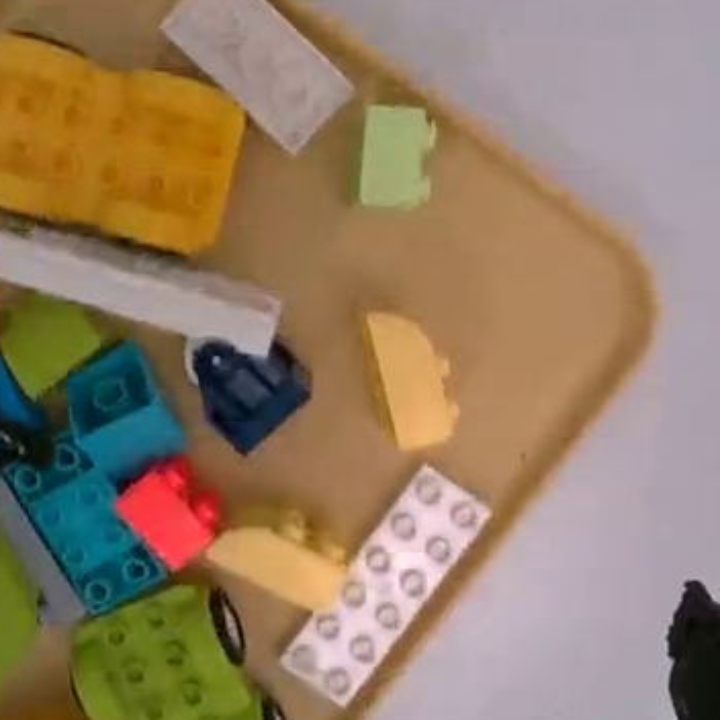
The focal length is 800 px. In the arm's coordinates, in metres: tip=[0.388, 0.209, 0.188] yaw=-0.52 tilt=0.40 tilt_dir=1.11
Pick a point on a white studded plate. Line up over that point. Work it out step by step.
White studded plate: pixel (387, 581)
Spot straight below the gripper: (298, 421)
Offset right in the image ≈ 0.034 m
Offset up in the image ≈ -0.061 m
Image right, in the arm's axes = (cos(yaw), sin(yaw)) = (cos(-0.52), sin(-0.52)) = (0.868, -0.497)
Image up, in the arm's axes = (-sin(yaw), cos(yaw)) = (0.497, 0.868)
Move = offset right × image right + offset up × image up = 0.034 × (0.868, -0.497) + (-0.061) × (0.497, 0.868) = (-0.001, -0.070) m
Goal = tip + move = (0.388, 0.209) + (-0.001, -0.070) = (0.387, 0.139) m
Distance to move = √((-0.001)² + (-0.070)²) = 0.070 m
Lined up already (within 0.02 m)? 0.070 ≥ 0.02, so no
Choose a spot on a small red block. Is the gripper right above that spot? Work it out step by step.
Small red block: pixel (168, 510)
Spot straight below the gripper: (298, 421)
Offset right in the image ≈ -0.045 m
Offset up in the image ≈ -0.028 m
Image right, in the arm's axes = (cos(yaw), sin(yaw)) = (cos(-0.52), sin(-0.52)) = (0.868, -0.497)
Image up, in the arm's axes = (-sin(yaw), cos(yaw)) = (0.497, 0.868)
Move = offset right × image right + offset up × image up = -0.045 × (0.868, -0.497) + (-0.028) × (0.497, 0.868) = (-0.053, -0.002) m
Goal = tip + move = (0.388, 0.209) + (-0.053, -0.002) = (0.335, 0.207) m
Distance to move = √((-0.053)² + (-0.002)²) = 0.053 m
Lined up (within 0.02 m)? 0.053 ≥ 0.02, so no
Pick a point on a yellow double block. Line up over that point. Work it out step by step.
Yellow double block: pixel (101, 142)
Spot straight below the gripper: (298, 421)
Offset right in the image ≈ -0.067 m
Offset up in the image ≈ 0.100 m
Image right, in the arm's axes = (cos(yaw), sin(yaw)) = (cos(-0.52), sin(-0.52)) = (0.868, -0.497)
Image up, in the arm's axes = (-sin(yaw), cos(yaw)) = (0.497, 0.868)
Move = offset right × image right + offset up × image up = -0.067 × (0.868, -0.497) + 0.100 × (0.497, 0.868) = (-0.008, 0.120) m
Goal = tip + move = (0.388, 0.209) + (-0.008, 0.120) = (0.380, 0.329) m
Distance to move = √((-0.008)² + 0.120²) = 0.120 m
Lined up already (within 0.02 m)? 0.120 ≥ 0.02, so no
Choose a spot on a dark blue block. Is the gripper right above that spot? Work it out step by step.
Dark blue block: pixel (248, 391)
Spot straight below the gripper: (298, 421)
Offset right in the image ≈ -0.017 m
Offset up in the image ≈ 0.015 m
Image right, in the arm's axes = (cos(yaw), sin(yaw)) = (cos(-0.52), sin(-0.52)) = (0.868, -0.497)
Image up, in the arm's axes = (-sin(yaw), cos(yaw)) = (0.497, 0.868)
Move = offset right × image right + offset up × image up = -0.017 × (0.868, -0.497) + 0.015 × (0.497, 0.868) = (-0.007, 0.021) m
Goal = tip + move = (0.388, 0.209) + (-0.007, 0.021) = (0.381, 0.230) m
Distance to move = √((-0.007)² + 0.021²) = 0.022 m
Lined up (within 0.02 m)? 0.022 ≥ 0.02, so no
